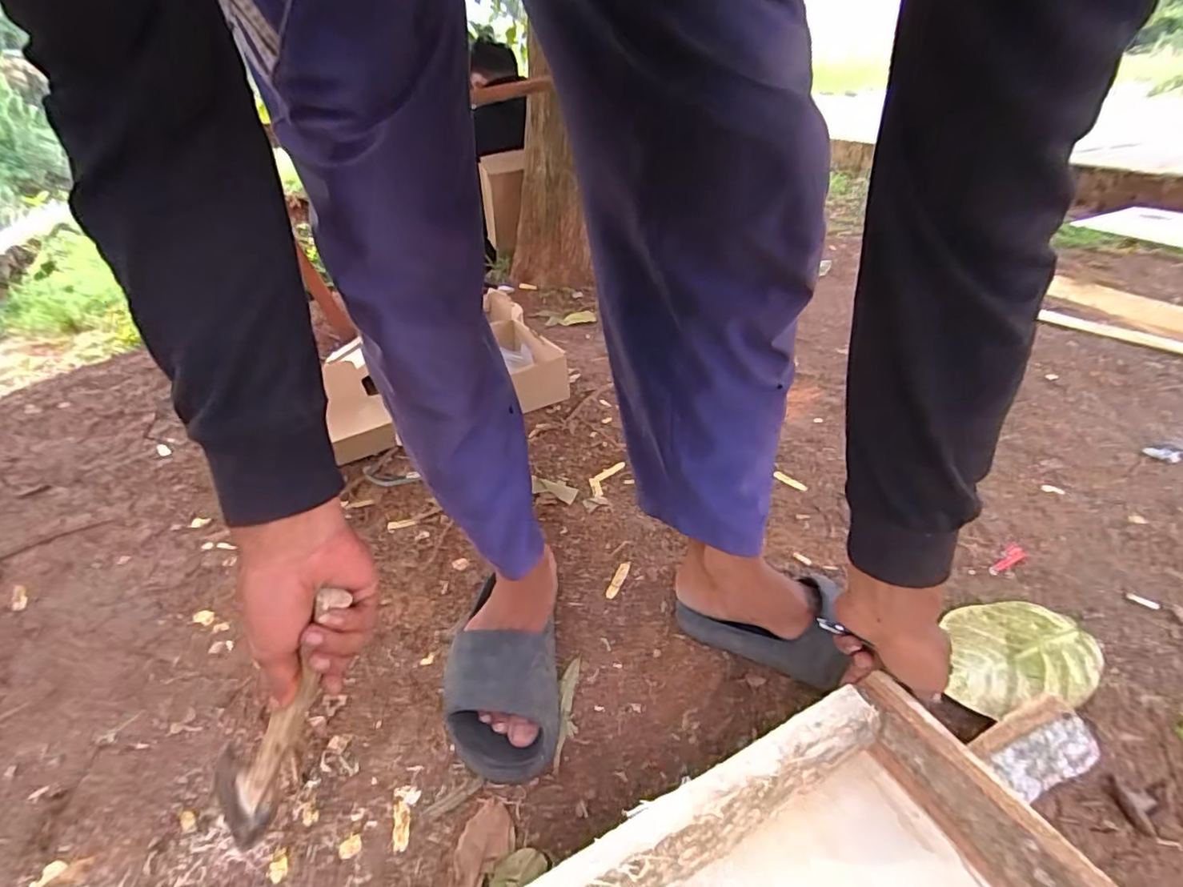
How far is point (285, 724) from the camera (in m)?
0.404
